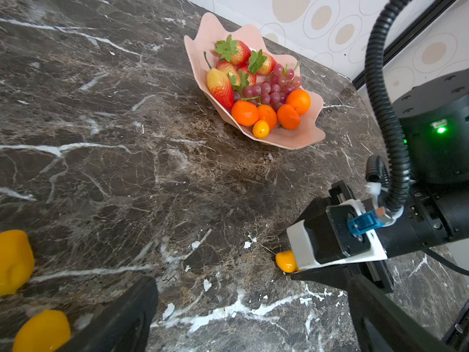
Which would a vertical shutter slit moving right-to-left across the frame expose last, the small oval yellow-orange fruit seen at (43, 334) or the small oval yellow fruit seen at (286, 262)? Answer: the small oval yellow-orange fruit
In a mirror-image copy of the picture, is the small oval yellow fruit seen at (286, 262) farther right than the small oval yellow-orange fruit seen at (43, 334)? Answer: no
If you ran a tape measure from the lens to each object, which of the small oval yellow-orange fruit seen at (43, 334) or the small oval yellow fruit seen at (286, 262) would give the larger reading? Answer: the small oval yellow fruit
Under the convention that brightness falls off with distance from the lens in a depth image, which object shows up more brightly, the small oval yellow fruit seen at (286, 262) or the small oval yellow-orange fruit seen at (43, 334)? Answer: the small oval yellow-orange fruit
